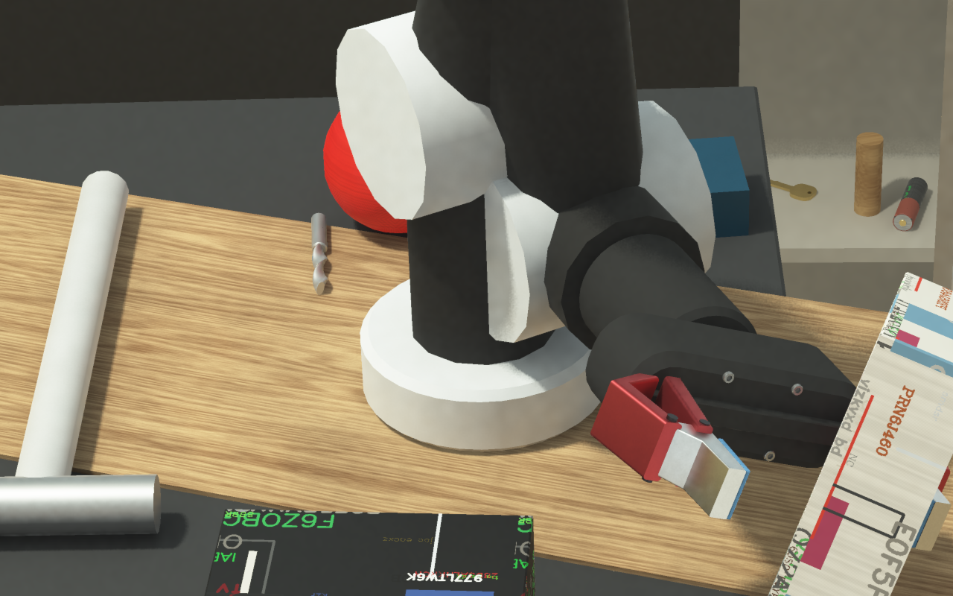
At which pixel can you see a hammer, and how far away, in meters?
(65,393), 1.530 meters

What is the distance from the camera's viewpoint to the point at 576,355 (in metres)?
1.524

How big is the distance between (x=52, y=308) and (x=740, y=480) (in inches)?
19.54

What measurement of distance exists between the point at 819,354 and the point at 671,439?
0.439ft

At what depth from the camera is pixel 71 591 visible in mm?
1447

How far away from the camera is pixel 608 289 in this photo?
4.644 ft

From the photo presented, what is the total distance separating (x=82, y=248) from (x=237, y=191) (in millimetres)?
124

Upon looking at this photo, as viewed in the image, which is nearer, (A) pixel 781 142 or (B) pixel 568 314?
(B) pixel 568 314

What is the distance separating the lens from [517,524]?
1347 millimetres

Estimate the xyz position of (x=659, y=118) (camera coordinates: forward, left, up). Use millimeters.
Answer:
(1497, -84, 83)

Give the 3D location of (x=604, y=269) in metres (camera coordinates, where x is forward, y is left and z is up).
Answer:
(1.425, -0.056, 0.013)

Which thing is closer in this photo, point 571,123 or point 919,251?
point 571,123

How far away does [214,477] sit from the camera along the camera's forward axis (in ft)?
4.957

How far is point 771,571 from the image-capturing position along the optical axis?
1.439 meters

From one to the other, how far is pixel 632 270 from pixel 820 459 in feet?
0.388

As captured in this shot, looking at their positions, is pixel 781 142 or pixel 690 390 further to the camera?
pixel 781 142

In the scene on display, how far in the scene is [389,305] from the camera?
1.565 meters

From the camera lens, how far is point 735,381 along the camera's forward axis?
1.338m
